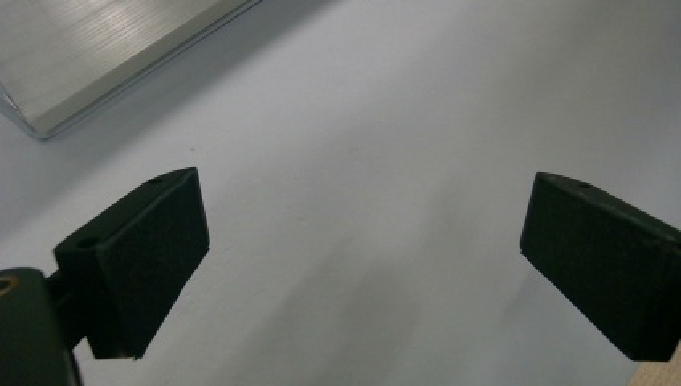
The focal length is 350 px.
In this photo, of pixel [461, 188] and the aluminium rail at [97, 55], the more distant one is the aluminium rail at [97, 55].
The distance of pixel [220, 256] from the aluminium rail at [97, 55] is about 155 mm.
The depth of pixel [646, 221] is 68 mm.
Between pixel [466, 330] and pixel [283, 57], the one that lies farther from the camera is pixel [283, 57].
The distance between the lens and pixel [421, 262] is 139 mm.
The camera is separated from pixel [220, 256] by 149 mm.
